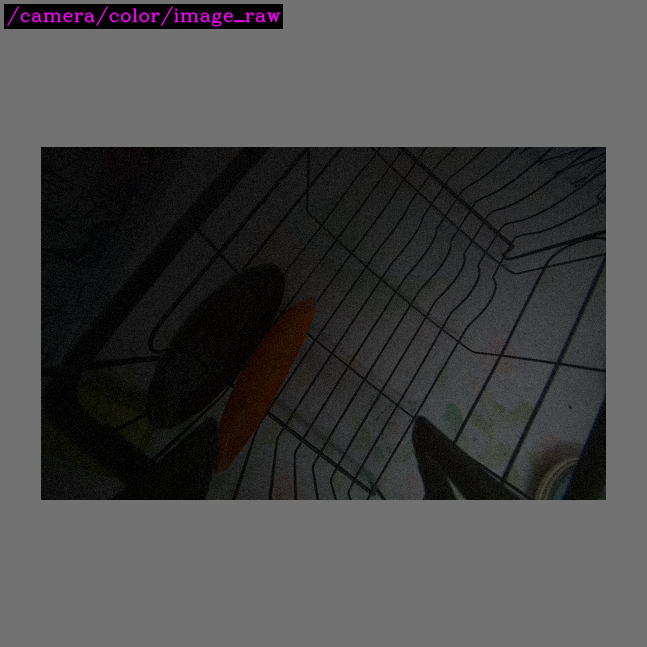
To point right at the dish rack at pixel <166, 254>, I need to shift 9 cm to the left and 7 cm up.
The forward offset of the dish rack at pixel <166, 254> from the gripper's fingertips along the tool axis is 6 cm.
